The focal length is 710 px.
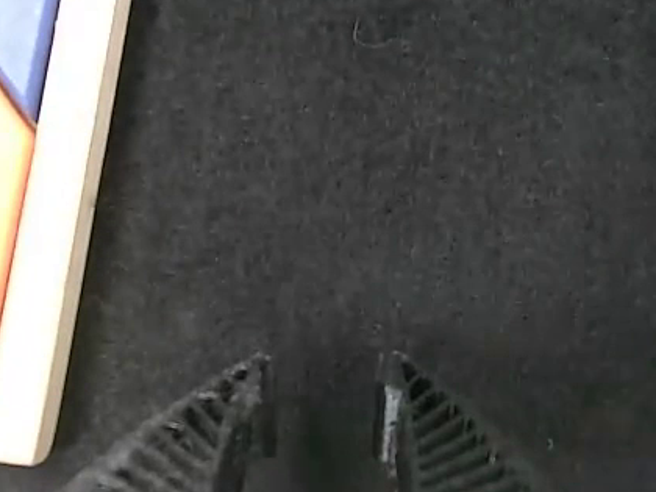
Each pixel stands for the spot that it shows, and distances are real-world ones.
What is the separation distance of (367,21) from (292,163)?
0.03 m

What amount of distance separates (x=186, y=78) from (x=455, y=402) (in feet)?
0.26

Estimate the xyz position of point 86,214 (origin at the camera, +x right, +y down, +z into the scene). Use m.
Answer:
(-0.045, -0.006, 0.132)

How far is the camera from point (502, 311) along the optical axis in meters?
0.13

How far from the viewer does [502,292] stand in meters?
0.14

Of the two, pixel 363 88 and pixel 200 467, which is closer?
pixel 200 467

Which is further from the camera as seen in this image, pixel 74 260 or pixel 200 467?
pixel 74 260

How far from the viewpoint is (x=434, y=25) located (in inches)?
5.53

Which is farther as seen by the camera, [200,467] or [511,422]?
[511,422]

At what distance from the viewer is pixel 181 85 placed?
0.14 m

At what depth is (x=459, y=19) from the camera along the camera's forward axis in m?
0.14

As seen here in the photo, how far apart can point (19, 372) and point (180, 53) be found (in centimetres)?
6.6

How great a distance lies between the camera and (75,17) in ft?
0.43

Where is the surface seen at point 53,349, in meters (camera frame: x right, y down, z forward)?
(-0.049, 0.019, 0.127)

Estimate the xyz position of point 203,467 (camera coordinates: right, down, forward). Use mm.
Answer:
(-17, 30, 96)

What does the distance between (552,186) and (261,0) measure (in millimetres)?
67

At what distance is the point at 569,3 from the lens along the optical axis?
0.466 ft

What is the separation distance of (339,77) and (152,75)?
3.6cm

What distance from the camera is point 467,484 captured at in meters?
0.09

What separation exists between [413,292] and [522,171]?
0.03 meters

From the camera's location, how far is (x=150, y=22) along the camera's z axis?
0.14m
